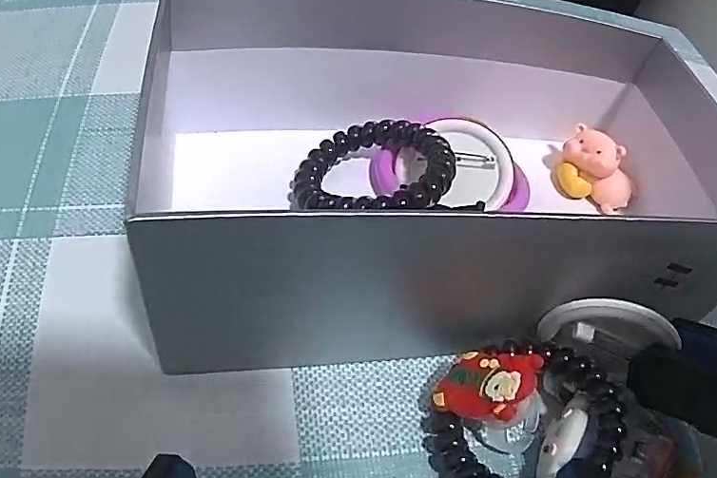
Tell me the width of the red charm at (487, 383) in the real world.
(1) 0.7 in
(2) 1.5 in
(1)
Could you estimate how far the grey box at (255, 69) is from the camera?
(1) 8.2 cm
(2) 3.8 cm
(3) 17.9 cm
(3)
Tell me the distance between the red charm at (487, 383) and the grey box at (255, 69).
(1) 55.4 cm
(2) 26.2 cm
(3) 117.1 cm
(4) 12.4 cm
(4)
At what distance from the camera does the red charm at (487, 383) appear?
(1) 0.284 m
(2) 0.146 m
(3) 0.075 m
(2)
